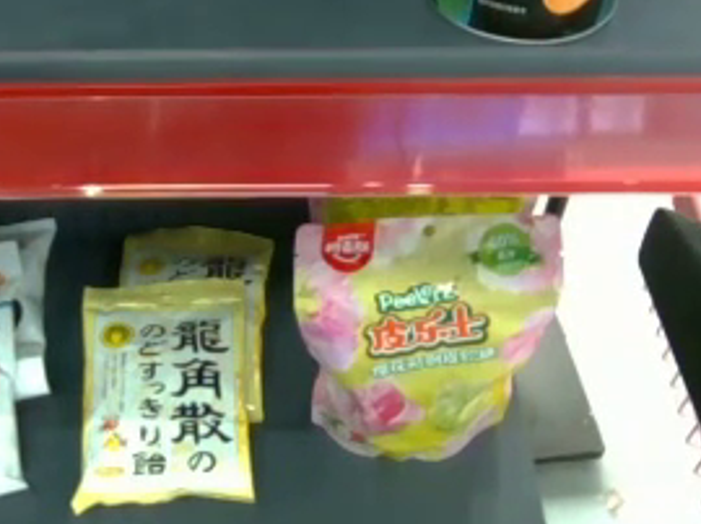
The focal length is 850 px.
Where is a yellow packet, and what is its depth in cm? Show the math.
Pixel: (164, 354)
Endpoints: (155, 287), (163, 502)
Span in the image = √((163 − 155)² + (502 − 287)²) = 215 px
Actual span ≈ 18.9 cm
Distance from the camera = focal length × actual span / span in the image = 850 × 18.9 / 215 = 74.7 cm
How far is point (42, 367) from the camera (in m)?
0.728
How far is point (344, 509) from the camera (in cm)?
69.9
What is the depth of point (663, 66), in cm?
29.2
